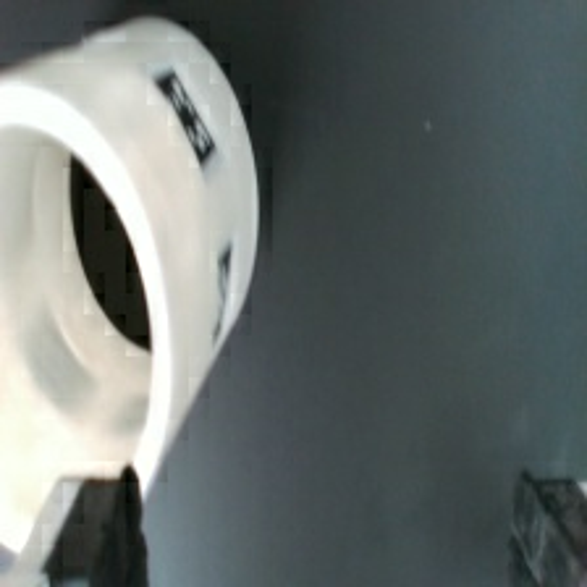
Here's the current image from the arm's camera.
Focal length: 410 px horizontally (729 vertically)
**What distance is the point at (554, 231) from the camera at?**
Maybe 19.7 cm.

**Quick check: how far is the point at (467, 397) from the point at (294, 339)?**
approx 8.9 cm

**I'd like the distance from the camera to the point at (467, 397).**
20.8 cm, roughly.

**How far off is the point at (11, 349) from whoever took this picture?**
It's about 13.4 cm away.

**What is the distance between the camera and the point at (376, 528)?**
The camera is 21.8 cm from the point at (376, 528).

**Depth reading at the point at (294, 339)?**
The point at (294, 339) sits about 20.2 cm away.

